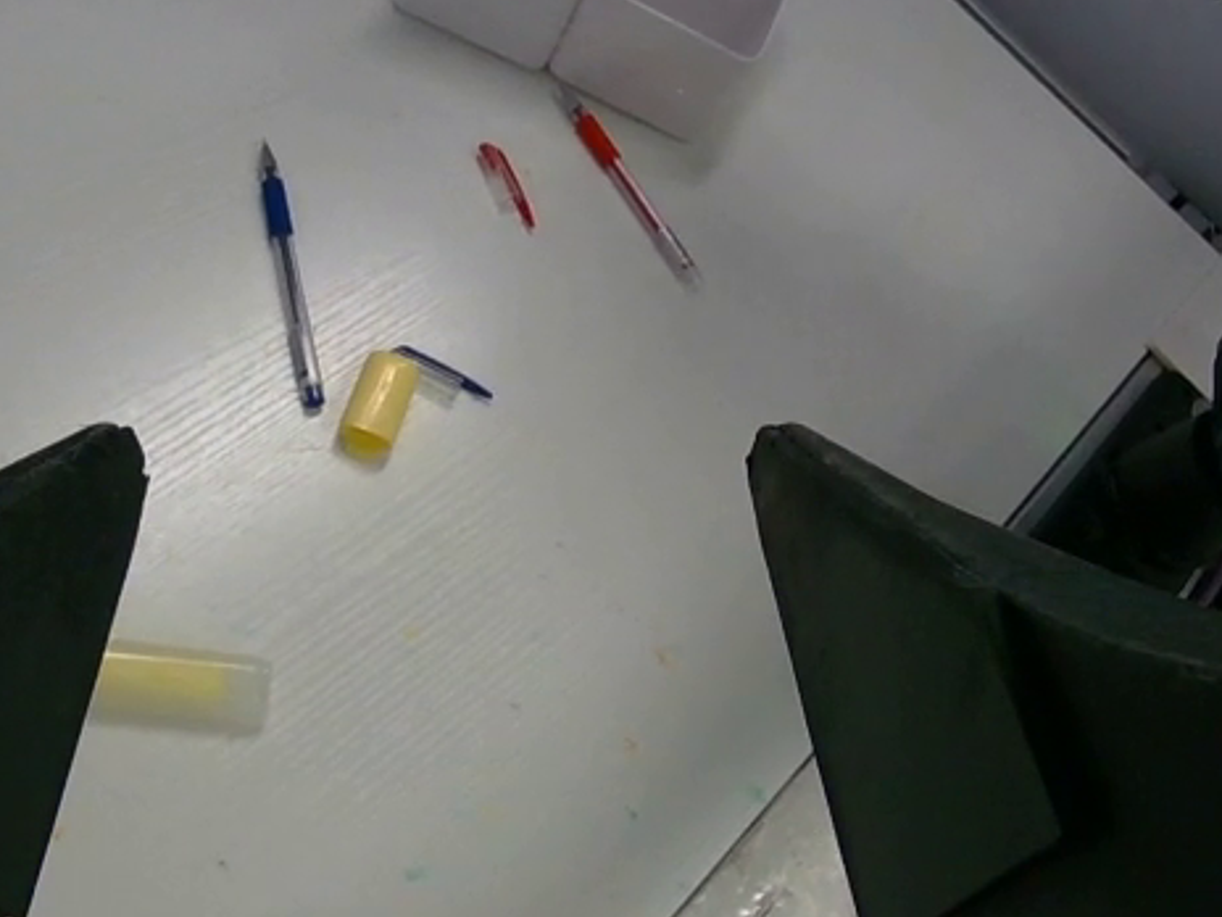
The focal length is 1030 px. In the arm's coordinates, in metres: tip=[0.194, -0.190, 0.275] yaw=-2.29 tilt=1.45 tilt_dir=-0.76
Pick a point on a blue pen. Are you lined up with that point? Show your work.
Blue pen: pixel (275, 196)
Where the gripper would land if lowered straight down: (269, 758)
Gap right in the picture ≈ -0.023 m
Gap up in the picture ≈ 0.237 m
Picture right, in the arm's axes = (cos(yaw), sin(yaw)) = (cos(-2.29), sin(-2.29)) = (-0.659, -0.752)
Picture up, in the arm's axes = (-sin(yaw), cos(yaw)) = (0.752, -0.659)
Move = gap right * picture right + gap up * picture up = -0.023 * (-0.659, -0.752) + 0.237 * (0.752, -0.659) = (0.193, -0.139) m
Goal = tip + move = (0.194, -0.190) + (0.193, -0.139) = (0.387, -0.329) m
Distance to move = sqrt(0.193^2 + (-0.139)^2) = 0.238 m
Lined up (within 0.02 m)? 0.238 >= 0.02, so no
